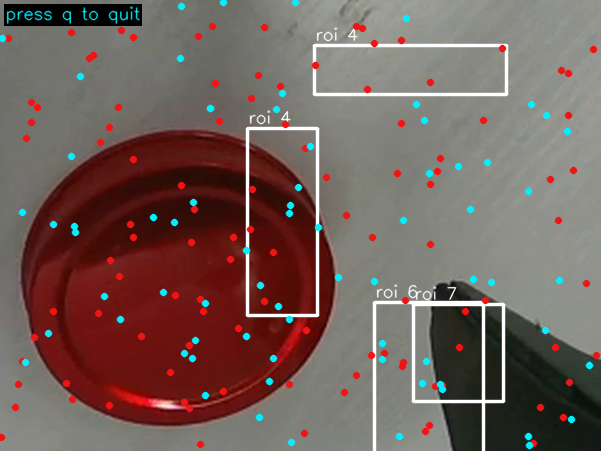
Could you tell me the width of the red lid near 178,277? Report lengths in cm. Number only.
6.0
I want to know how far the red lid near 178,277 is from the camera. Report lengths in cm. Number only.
16.1
